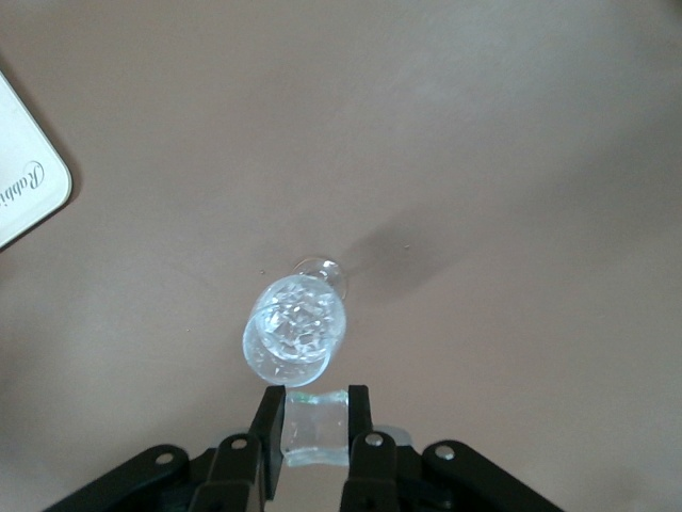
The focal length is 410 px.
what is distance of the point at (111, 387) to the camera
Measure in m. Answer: 0.525 metres
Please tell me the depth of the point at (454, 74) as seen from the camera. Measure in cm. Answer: 44.1 centimetres
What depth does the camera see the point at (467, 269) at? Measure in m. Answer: 0.474 metres
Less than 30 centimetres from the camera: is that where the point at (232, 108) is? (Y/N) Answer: N
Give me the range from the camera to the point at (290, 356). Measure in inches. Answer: 12.2 inches
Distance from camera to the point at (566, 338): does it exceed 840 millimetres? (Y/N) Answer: N
